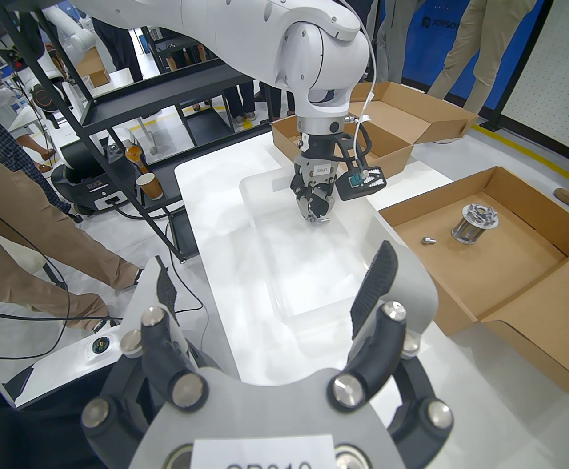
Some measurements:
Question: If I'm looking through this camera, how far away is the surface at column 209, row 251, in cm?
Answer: 43.4

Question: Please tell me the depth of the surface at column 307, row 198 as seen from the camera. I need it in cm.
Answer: 41.0

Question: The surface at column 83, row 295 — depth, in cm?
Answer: 91.6

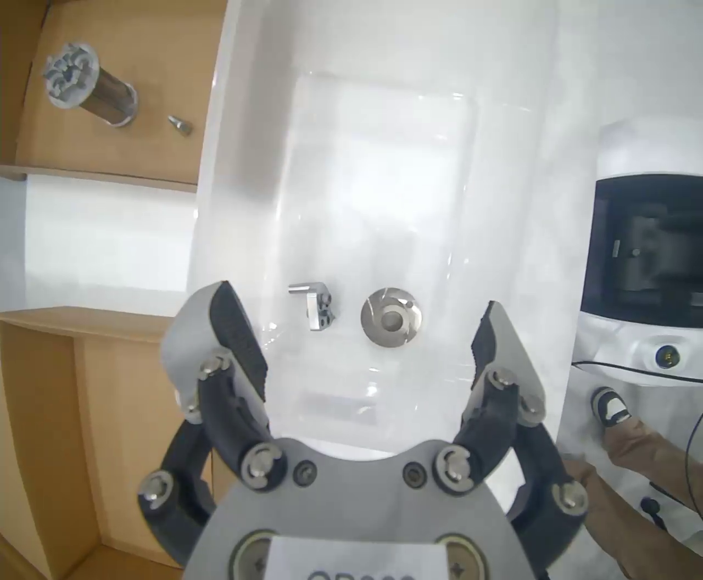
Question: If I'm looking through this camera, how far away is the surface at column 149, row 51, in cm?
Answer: 24.3

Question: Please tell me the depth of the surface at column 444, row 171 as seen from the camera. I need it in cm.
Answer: 24.1

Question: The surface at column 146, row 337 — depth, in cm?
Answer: 23.1

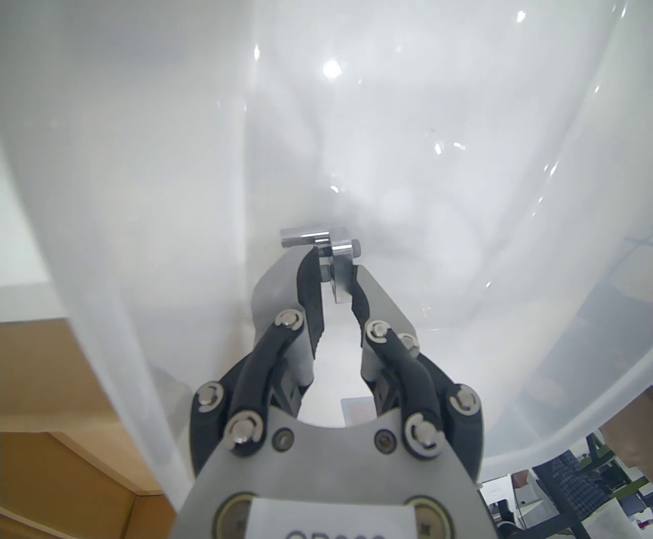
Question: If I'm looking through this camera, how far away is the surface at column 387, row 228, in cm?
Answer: 14.8

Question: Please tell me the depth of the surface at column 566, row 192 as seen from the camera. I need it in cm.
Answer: 15.9

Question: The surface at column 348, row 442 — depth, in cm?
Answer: 5.9

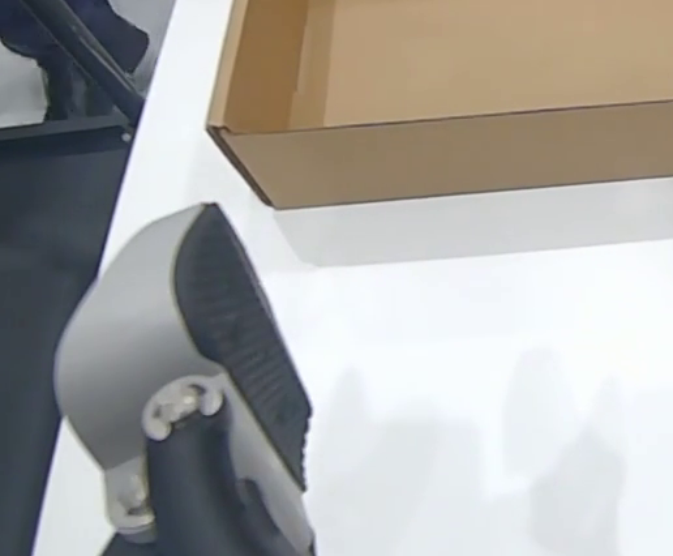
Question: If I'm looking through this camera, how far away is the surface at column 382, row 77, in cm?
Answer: 35.5

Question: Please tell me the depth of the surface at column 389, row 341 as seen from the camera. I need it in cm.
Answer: 29.3

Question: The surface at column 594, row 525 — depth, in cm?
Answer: 23.9

